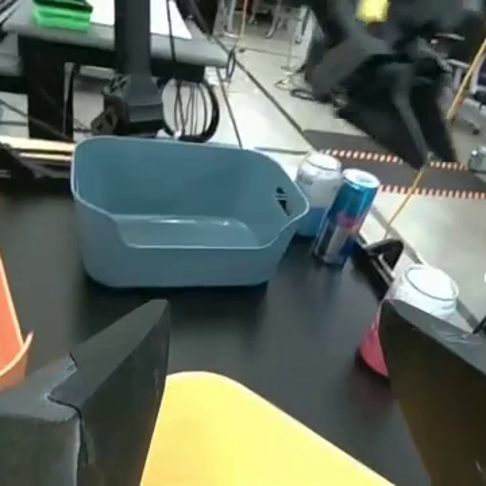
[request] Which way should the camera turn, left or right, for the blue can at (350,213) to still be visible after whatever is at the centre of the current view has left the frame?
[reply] Right.
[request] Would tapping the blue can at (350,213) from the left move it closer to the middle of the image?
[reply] No.
